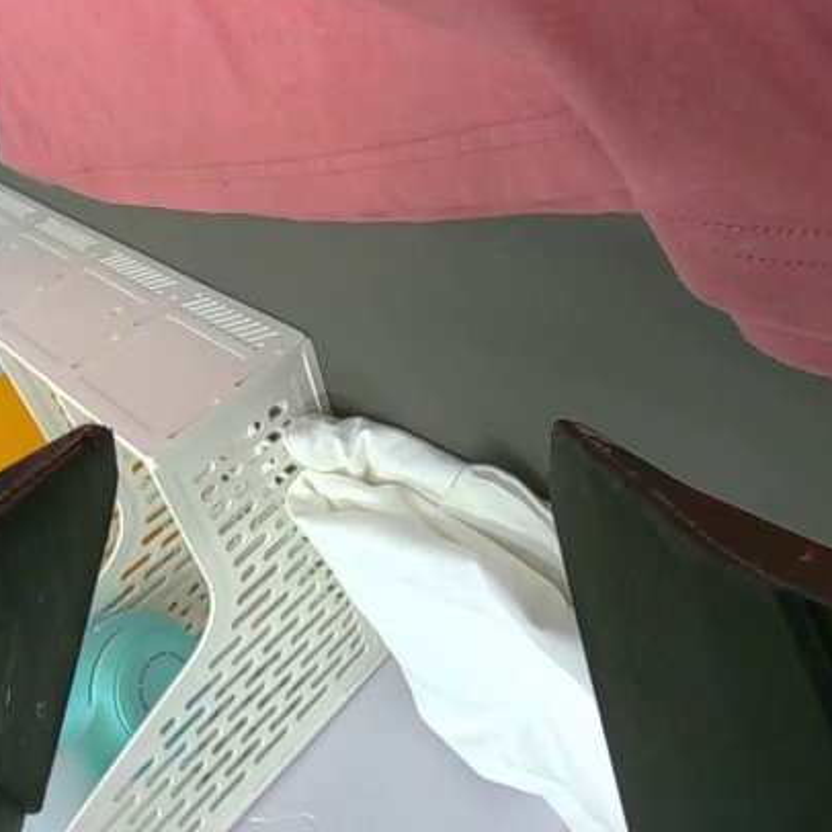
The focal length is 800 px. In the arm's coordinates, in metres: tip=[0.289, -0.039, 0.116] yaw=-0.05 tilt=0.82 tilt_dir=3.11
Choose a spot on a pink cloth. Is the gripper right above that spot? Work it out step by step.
Pink cloth: at (712, 42)
Where the gripper would land: (620, 212)
Gap right in the image ≈ 0.008 m
Gap up in the image ≈ 0.049 m
Image right, in the arm's axes = (cos(yaw), sin(yaw)) = (cos(-0.05), sin(-0.05)) = (0.999, -0.050)
Image up, in the arm's axes = (-sin(yaw), cos(yaw)) = (0.050, 0.999)
Move = gap right × image right + gap up × image up = 0.008 × (0.999, -0.050) + 0.049 × (0.050, 0.999) = (0.010, 0.049) m
Target = tip + move = (0.289, -0.039) + (0.010, 0.049) = (0.299, 0.010) m
Distance to move = √(0.010² + 0.049²) = 0.050 m
Lined up (within 0.02 m)? 0.050 ≥ 0.02, so no
